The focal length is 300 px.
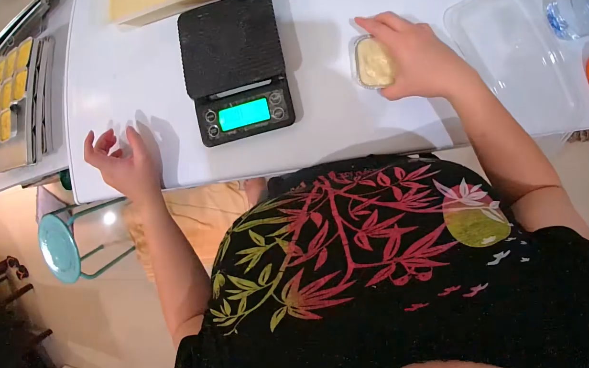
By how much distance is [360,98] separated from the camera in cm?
37.5

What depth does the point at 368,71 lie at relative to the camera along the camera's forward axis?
0.345m

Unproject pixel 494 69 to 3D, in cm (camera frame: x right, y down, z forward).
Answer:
(30.7, -17.9, 35.4)

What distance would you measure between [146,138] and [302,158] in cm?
23.7

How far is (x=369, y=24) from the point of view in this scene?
1.060 ft

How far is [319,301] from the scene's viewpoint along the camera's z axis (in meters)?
0.194

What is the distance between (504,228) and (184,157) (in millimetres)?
388

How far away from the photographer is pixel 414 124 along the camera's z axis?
375mm

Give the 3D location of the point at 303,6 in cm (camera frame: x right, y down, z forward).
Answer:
(0.5, -24.6, 35.8)

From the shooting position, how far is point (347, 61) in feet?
1.205

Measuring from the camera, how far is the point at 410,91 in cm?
30.6

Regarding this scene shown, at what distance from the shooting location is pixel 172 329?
0.355 metres

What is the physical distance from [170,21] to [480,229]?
436 mm

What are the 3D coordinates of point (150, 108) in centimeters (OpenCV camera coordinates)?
(-21.7, -10.7, 38.8)

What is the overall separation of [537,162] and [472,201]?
0.484 feet

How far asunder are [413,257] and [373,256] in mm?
29

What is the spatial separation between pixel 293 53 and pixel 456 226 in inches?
11.79

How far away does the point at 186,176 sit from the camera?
39.8 cm
